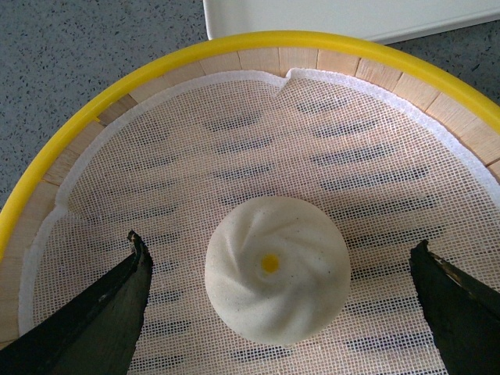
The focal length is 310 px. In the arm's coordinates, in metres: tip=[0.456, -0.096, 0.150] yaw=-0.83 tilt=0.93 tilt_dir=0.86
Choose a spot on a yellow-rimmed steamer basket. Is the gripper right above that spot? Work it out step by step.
Yellow-rimmed steamer basket: pixel (441, 97)
Spot straight below the gripper: (277, 259)
Gap right in the image ≈ 0.062 m
Gap up in the image ≈ 0.059 m
Image right, in the arm's axes = (cos(yaw), sin(yaw)) = (cos(-0.83), sin(-0.83)) = (0.675, -0.738)
Image up, in the arm's axes = (-sin(yaw), cos(yaw)) = (0.738, 0.675)
Move = gap right · image right + gap up · image up = 0.062 · (0.675, -0.738) + 0.059 · (0.738, 0.675) = (0.085, -0.006) m
Target = tip + move = (0.456, -0.096) + (0.085, -0.006) = (0.541, -0.102) m
Length of the move = √(0.085² + (-0.006)²) = 0.085 m
Lined up (within 0.02 m)? 0.085 ≥ 0.02, so no
